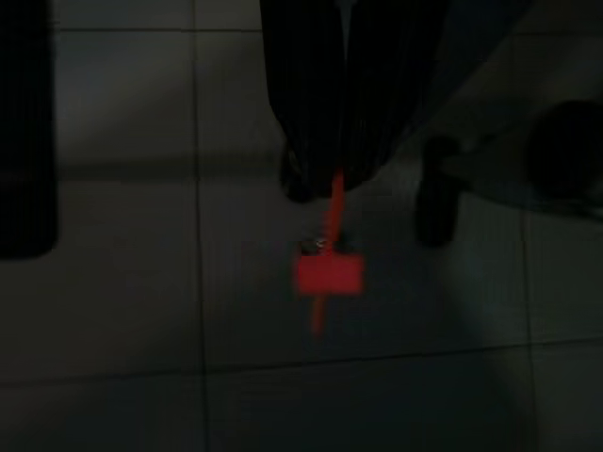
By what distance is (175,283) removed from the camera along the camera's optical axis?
25.52 inches

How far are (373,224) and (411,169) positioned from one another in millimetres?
116

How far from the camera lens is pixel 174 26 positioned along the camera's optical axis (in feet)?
2.116

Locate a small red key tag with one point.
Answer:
(328, 274)

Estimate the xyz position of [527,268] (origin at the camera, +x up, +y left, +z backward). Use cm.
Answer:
(-6.8, -42.1, -69.3)

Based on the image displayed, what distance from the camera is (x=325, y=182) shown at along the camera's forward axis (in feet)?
0.311

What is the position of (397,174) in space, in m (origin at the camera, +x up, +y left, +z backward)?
(0.102, -0.168, -0.658)

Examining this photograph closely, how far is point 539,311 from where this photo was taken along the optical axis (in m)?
0.701

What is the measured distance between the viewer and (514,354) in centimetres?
69.8

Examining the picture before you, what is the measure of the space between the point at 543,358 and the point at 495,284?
0.584 ft

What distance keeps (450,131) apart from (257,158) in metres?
0.340

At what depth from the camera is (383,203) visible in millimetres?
662

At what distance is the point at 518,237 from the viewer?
0.681 m

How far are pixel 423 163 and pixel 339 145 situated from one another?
2.004ft

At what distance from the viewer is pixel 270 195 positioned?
652 millimetres
